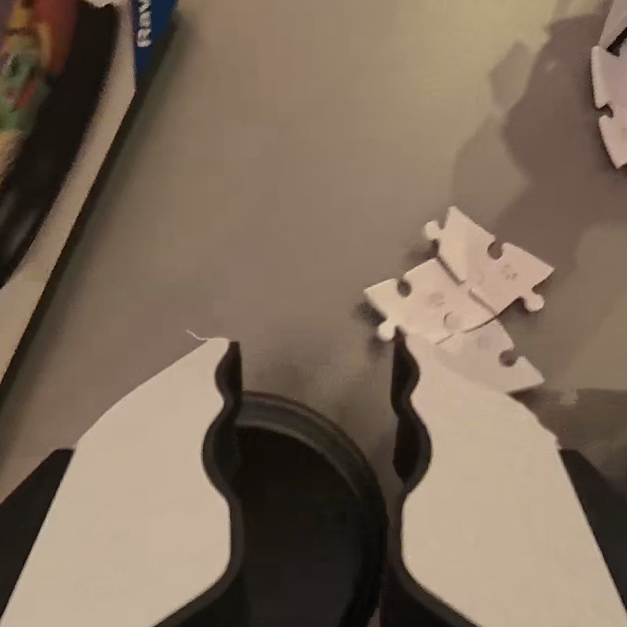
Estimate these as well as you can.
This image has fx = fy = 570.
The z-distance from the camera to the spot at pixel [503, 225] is nineteen centimetres.
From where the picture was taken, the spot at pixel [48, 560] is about seven centimetres away.
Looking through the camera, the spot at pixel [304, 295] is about eighteen centimetres away.
